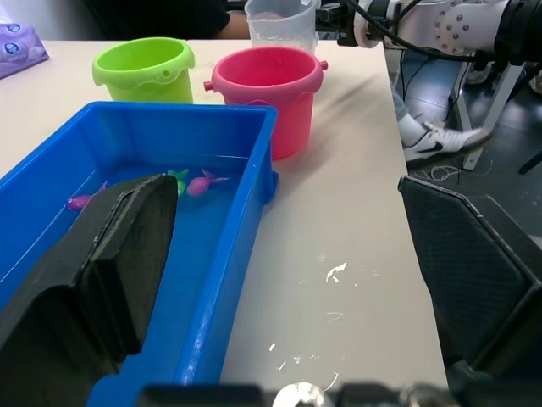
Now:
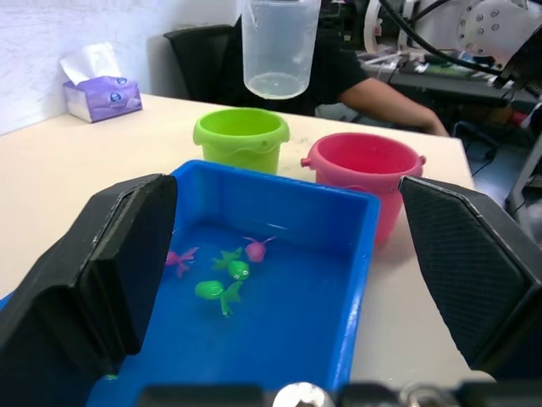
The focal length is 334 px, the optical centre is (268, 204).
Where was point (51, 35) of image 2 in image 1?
out of view
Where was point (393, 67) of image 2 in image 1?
out of view
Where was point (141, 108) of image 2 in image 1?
[47, 58]
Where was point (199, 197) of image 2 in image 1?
[110, 138]
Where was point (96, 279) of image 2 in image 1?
on the gripper
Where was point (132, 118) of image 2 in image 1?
[40, 69]
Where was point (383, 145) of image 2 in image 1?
[285, 56]
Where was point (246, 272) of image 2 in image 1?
hidden
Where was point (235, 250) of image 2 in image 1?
hidden
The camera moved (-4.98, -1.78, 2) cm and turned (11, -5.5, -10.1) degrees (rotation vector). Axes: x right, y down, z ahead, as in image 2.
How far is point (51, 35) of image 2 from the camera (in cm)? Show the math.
Same point in image 1: out of view, so can't triangulate
Estimated depth ≈ 67.0 cm
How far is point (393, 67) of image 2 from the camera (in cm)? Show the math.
Same point in image 1: out of view, so can't triangulate
Estimated depth ≈ 112.8 cm
